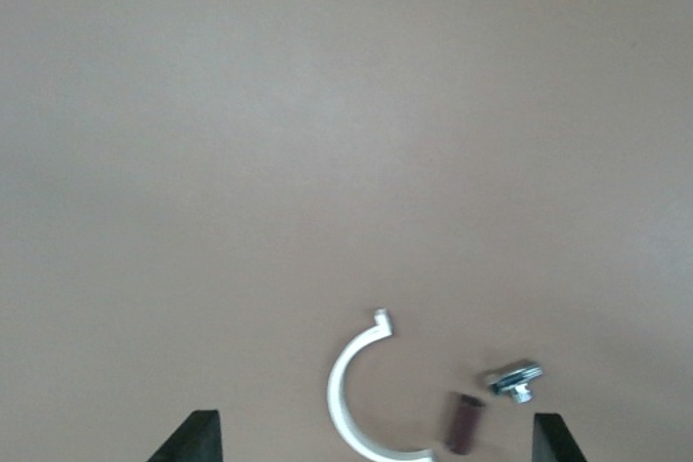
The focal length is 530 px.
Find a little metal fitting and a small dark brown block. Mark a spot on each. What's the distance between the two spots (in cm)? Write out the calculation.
Little metal fitting: pixel (515, 382), depth ≈ 58.9 cm
Small dark brown block: pixel (462, 418), depth ≈ 59.3 cm
Gap in the image plane ≈ 7.3 cm
Depth gap = 59.3 - 58.9 = 0.4 cm
Straight-line distance = sqrt(gap in the image plane^2 + depth gap^2) = sqrt(7.3^2 + 0.4^2) = 7.3 cm
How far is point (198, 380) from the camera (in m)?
0.63
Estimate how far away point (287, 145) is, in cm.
60.5
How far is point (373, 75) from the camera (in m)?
0.59
